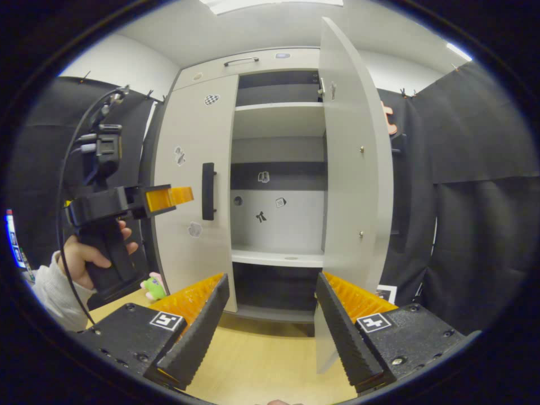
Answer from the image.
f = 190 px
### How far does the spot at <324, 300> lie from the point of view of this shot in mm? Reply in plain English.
The camera sees the spot at <324, 300> at a depth of 116 mm.

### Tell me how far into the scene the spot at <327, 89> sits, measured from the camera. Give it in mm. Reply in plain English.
The spot at <327, 89> is at a depth of 313 mm.

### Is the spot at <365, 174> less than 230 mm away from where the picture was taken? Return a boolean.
true

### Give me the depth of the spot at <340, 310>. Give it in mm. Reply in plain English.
The camera is separated from the spot at <340, 310> by 82 mm.

